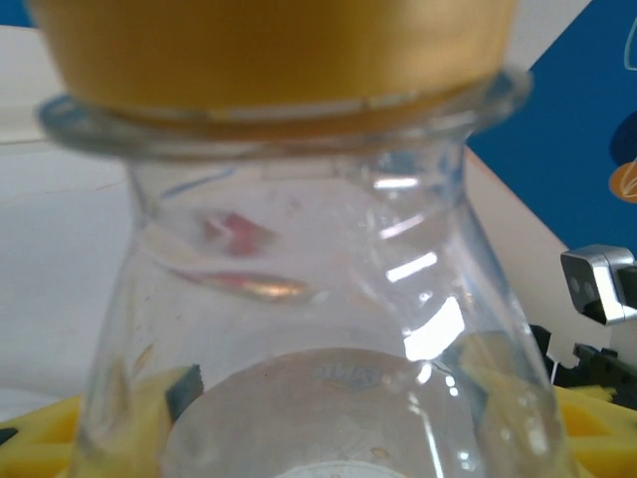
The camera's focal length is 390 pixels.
Comparing pixel (520, 33) with pixel (34, 305), the nearer to the camera is pixel (34, 305).
The picture puts pixel (52, 173) at a depth of 17.1 in.
The depth of pixel (86, 353) is 13.5 in.
Between pixel (458, 437) and pixel (524, 192), the greater distance from the camera belongs to pixel (524, 192).
From the lens, pixel (98, 291) is about 14.9 in away.
